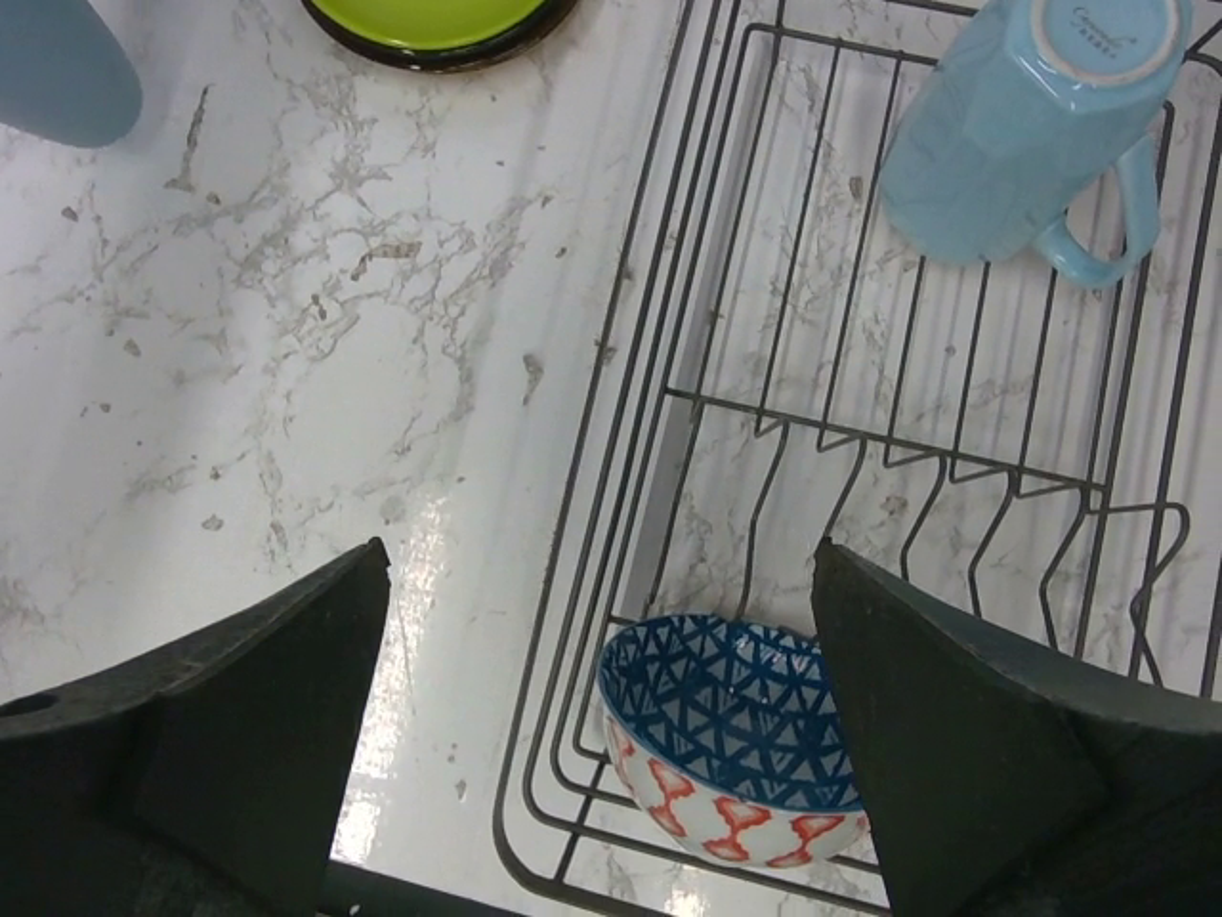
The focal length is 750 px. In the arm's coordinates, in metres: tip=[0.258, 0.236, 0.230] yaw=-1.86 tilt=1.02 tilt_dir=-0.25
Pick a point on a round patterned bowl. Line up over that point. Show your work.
Round patterned bowl: at (734, 738)
Spot straight below the gripper: (632, 573)
Offset right in the image ~ 0.043 m
Offset up in the image ~ -0.071 m
Image right, in the arm's axes = (cos(yaw), sin(yaw)) = (cos(-1.86), sin(-1.86)) = (-0.285, -0.958)
Image up, in the arm's axes = (-sin(yaw), cos(yaw)) = (0.958, -0.285)
Move = offset right * image right + offset up * image up = 0.043 * (-0.285, -0.958) + (-0.071) * (0.958, -0.285) = (-0.080, -0.021) m
New position = tip + move = (0.258, 0.236) + (-0.080, -0.021) = (0.178, 0.215) m
Length of the move = sqrt((-0.080)**2 + (-0.021)**2) = 0.083 m
Lined up before moving (within 0.02 m)? 0.083 >= 0.02, so no
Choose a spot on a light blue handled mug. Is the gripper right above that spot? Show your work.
Light blue handled mug: at (1012, 125)
Spot straight below the gripper: (632, 573)
Offset right in the image ~ 0.140 m
Offset up in the image ~ 0.154 m
Image right, in the arm's axes = (cos(yaw), sin(yaw)) = (cos(-1.86), sin(-1.86)) = (-0.285, -0.958)
Image up, in the arm's axes = (-sin(yaw), cos(yaw)) = (0.958, -0.285)
Move = offset right * image right + offset up * image up = 0.140 * (-0.285, -0.958) + 0.154 * (0.958, -0.285) = (0.108, -0.178) m
New position = tip + move = (0.258, 0.236) + (0.108, -0.178) = (0.366, 0.058) m
Length of the move = sqrt(0.108**2 + (-0.178)**2) = 0.208 m
Lined up (within 0.02 m)? 0.208 >= 0.02, so no
